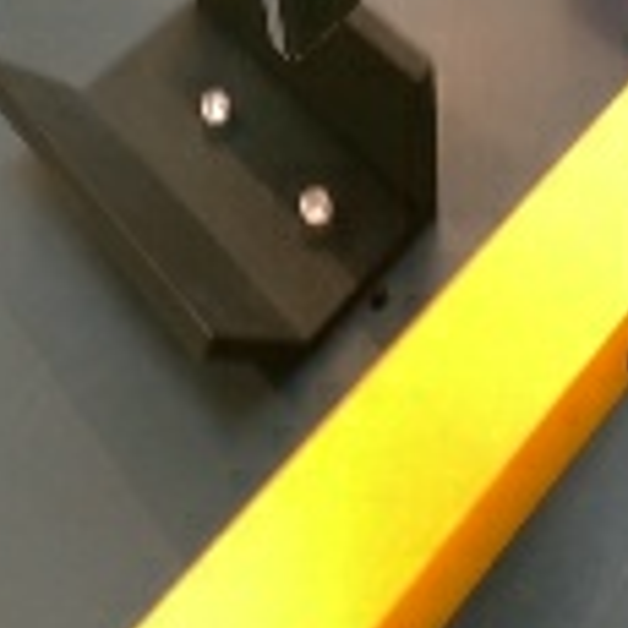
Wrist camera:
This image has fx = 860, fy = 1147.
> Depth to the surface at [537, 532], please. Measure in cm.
About 22.1cm
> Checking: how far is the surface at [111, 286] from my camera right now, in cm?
About 28.2cm
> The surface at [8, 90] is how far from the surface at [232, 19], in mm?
About 78mm
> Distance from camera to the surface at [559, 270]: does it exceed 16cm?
Yes
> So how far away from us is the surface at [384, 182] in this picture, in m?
About 0.274m
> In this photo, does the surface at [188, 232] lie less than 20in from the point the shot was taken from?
Yes
